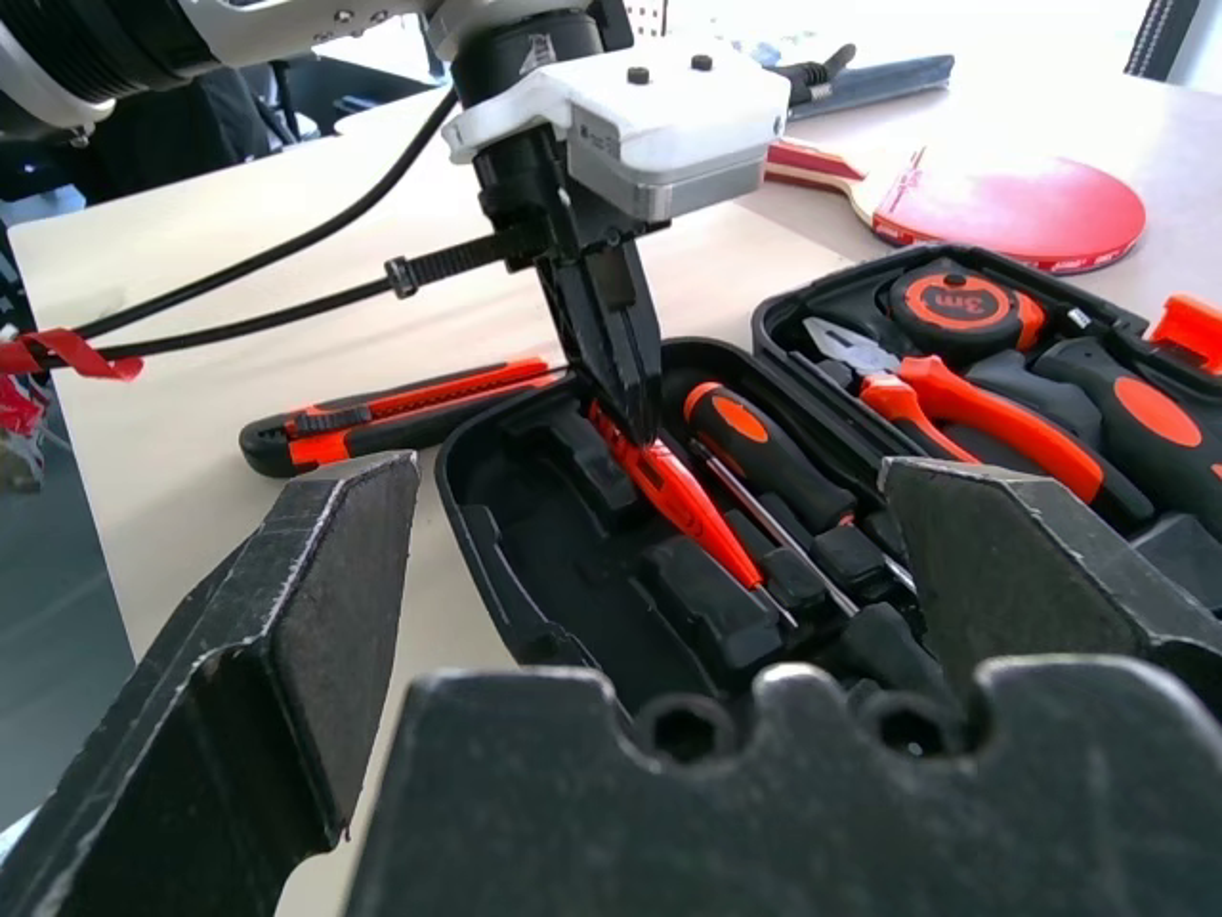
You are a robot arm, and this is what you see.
Is the width of the screwdriver handle seen at (739,434) above 0.4 inches? (Y/N)
Y

depth of the screwdriver handle seen at (739,434)
Write numbers in words.
eleven inches

